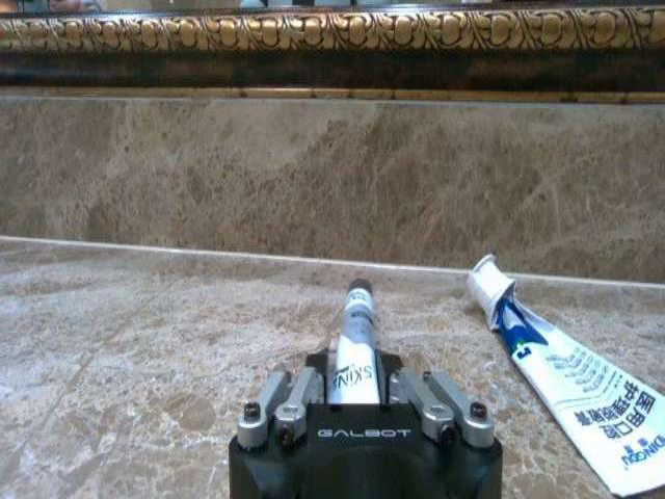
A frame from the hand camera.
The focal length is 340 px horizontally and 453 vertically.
Prompt: Is the point at (210,204) more in the foreground than the point at (607,468)?
Response: No.

Prompt: In this image, which is closer: the point at (188,348) or the point at (597,186)? Reply in plain English.
Response: The point at (188,348).

Prompt: The point at (329,128) or the point at (478,23): which one is farther away from the camera? Reply in plain English.
Response: The farther one is the point at (329,128).

Prompt: what depth is the point at (35,281) at
Reply in plain English.
Response: Maybe 32.0 cm.

Prompt: Distance from the point at (210,204) to the point at (597,186)? Reply in plain English.
Response: About 37.6 cm, straight-line.

Prompt: How far is the point at (607,468) to the point at (329,128)? Reply in plain English.
Response: ~27.0 cm

